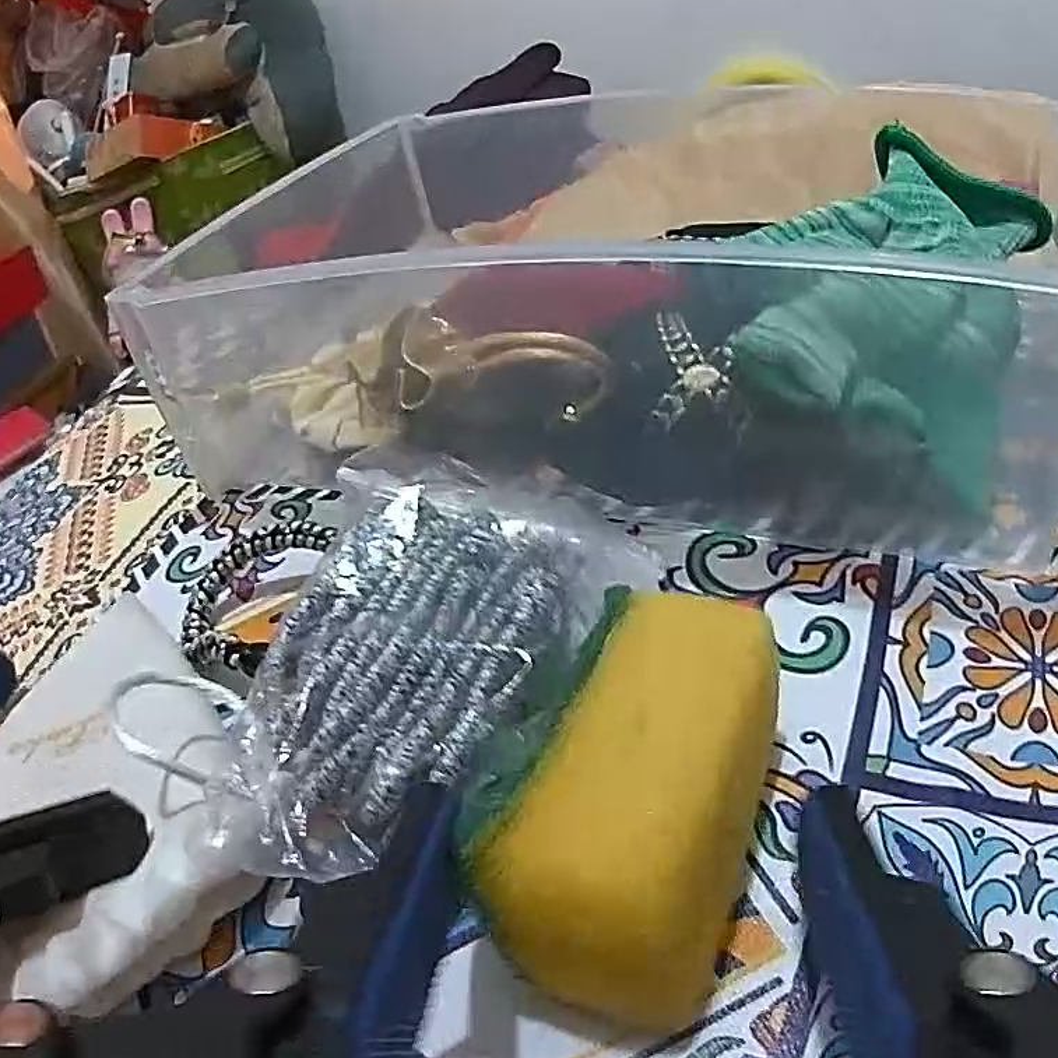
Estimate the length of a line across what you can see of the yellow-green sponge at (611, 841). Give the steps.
Physical size: about 6.7 cm
Opposite edges: (572, 1011), (670, 594)
Apparent size = sqrt((670 - 572)^2 + (1011 - 594)^2) = 428 px
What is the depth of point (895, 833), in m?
0.14
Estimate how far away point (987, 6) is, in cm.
112.4
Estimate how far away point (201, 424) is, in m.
0.24
